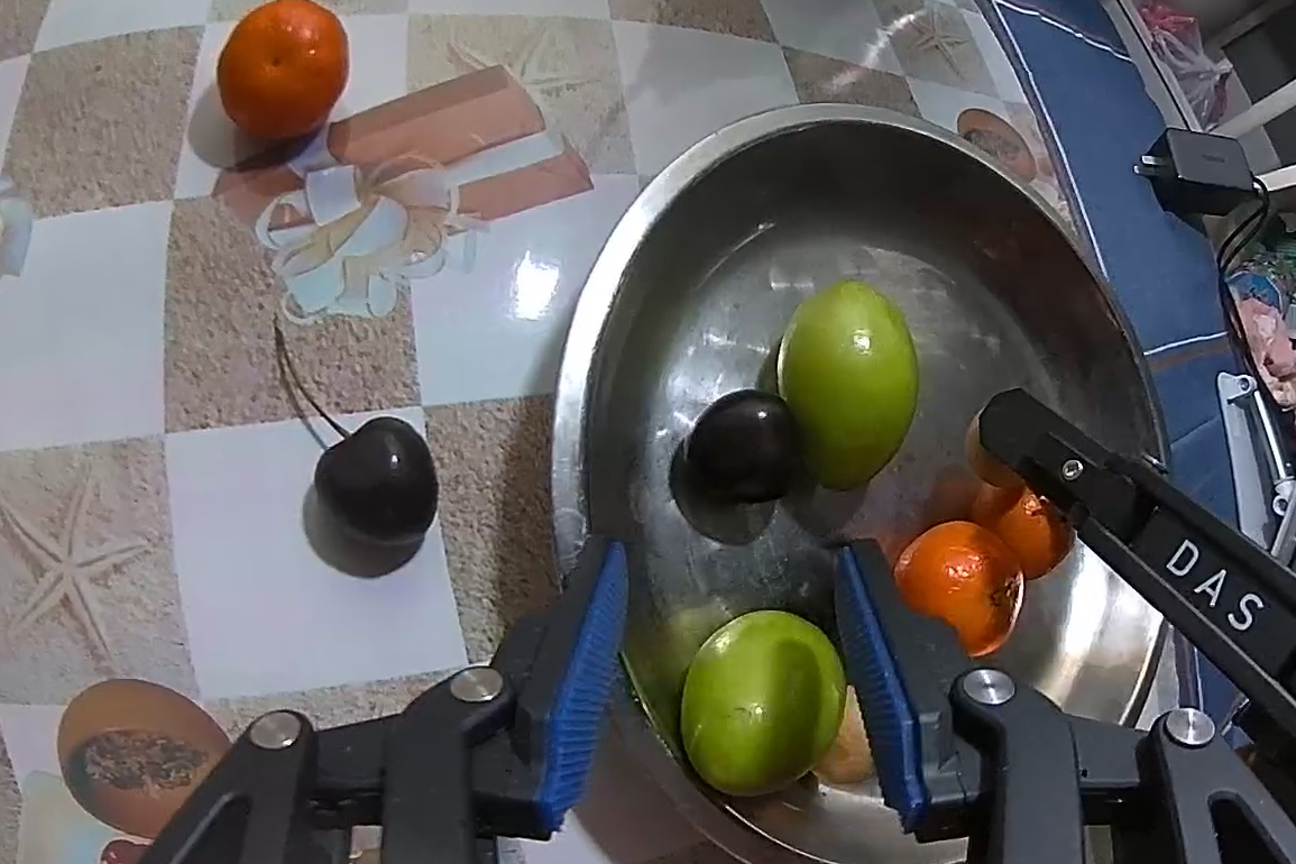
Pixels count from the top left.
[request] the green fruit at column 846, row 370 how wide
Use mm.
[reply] 36 millimeters
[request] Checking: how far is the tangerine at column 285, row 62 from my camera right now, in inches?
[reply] 5.1 inches
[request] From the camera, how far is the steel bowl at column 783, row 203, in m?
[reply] 0.203 meters
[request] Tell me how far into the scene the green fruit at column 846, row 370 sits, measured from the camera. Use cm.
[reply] 17.0 centimeters
